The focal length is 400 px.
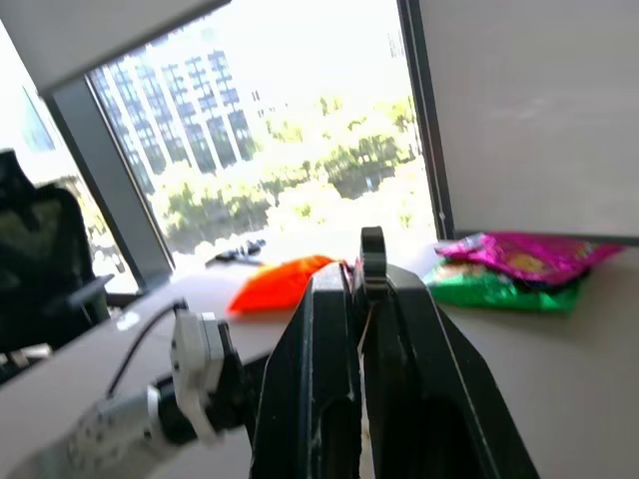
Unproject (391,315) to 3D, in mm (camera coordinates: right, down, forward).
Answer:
(13, 13, 72)

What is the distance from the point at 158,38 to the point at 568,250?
108.9 centimetres

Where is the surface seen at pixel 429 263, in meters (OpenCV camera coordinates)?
(0.183, 0.031, 0.647)

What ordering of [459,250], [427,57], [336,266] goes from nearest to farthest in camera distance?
[336,266] < [459,250] < [427,57]

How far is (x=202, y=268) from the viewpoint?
2.961ft

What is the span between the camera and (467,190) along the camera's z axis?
2.593 ft

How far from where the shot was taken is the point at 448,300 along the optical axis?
536 mm

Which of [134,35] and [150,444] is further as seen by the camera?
[134,35]

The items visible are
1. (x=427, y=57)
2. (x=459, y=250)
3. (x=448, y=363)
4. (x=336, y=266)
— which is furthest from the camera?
(x=427, y=57)

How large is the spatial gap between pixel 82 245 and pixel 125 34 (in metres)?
0.618

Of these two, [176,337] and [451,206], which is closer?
[176,337]

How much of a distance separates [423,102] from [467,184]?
0.186m

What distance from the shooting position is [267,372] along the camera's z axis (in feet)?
0.217

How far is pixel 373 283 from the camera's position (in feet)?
0.244

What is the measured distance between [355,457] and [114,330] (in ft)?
2.658

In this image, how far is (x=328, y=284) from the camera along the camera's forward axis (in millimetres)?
83

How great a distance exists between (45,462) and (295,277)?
15.59 inches

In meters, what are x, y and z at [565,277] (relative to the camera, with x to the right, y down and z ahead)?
(0.293, 0.039, 0.465)

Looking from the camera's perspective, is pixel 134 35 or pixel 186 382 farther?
pixel 134 35

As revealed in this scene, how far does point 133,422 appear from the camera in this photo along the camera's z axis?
283 millimetres

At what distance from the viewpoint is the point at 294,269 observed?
2.092ft

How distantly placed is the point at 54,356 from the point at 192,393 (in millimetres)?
621

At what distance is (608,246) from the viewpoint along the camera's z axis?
502mm
